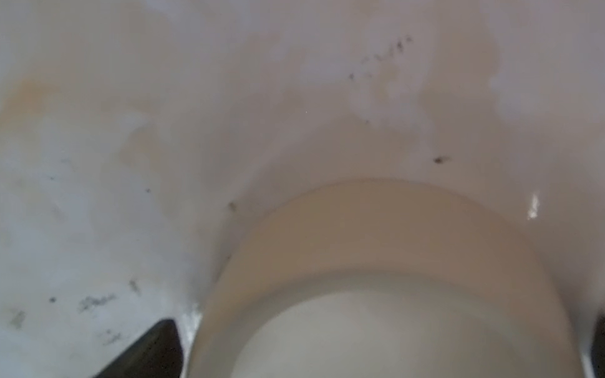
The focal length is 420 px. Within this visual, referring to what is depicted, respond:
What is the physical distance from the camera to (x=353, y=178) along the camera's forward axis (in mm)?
87

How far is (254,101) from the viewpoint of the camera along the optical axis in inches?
3.35

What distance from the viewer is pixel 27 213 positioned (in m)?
0.111

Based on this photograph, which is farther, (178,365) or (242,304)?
(178,365)

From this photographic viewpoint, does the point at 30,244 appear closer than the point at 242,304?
No

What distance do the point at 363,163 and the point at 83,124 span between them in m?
0.059

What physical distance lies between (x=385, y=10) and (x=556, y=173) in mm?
45

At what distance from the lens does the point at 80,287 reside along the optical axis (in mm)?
118

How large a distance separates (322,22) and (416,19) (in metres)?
0.017

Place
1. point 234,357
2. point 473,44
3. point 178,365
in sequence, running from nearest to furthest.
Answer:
point 473,44 → point 234,357 → point 178,365

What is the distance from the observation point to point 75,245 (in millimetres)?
113

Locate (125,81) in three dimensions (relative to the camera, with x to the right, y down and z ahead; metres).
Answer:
(-0.034, -0.021, 0.090)

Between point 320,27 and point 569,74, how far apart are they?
4.7 centimetres

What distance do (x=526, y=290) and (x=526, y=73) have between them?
0.122 feet

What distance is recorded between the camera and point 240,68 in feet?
0.271

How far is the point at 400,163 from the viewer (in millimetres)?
83

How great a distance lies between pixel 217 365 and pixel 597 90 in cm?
8.7

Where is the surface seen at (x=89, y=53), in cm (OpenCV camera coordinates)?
(-4.1, -2.6, 8.9)

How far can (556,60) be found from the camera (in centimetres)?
6.6

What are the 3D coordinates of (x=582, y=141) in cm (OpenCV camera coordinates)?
(5.4, -0.8, 7.2)

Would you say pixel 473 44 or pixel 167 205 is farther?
pixel 167 205

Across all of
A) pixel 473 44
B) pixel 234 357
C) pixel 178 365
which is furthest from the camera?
pixel 178 365

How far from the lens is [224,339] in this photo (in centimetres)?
8.7
